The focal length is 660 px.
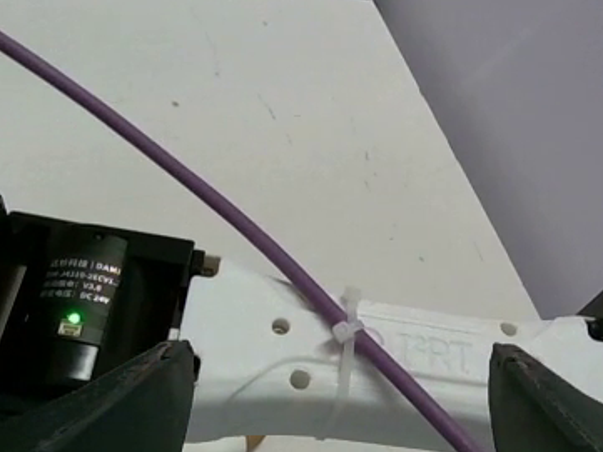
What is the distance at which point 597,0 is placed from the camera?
76.7cm

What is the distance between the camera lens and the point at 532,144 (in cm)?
85.1

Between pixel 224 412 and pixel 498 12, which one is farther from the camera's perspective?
pixel 498 12

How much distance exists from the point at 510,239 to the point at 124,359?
74.4cm

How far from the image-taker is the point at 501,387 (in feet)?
0.419

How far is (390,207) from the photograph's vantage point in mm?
756

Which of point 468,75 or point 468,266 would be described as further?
point 468,75

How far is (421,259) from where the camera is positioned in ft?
2.436

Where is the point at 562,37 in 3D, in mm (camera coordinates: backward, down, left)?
(-805, -234, -323)

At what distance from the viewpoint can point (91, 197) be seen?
0.560 metres

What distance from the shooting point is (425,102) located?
904 mm

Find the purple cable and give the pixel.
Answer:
(174,175)

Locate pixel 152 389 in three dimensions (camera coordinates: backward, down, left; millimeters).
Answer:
(-124, 31, 28)

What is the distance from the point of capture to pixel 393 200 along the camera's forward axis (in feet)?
2.510

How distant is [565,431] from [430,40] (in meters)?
0.931

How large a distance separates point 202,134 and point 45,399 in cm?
46.0

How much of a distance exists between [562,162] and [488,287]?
19.3 cm
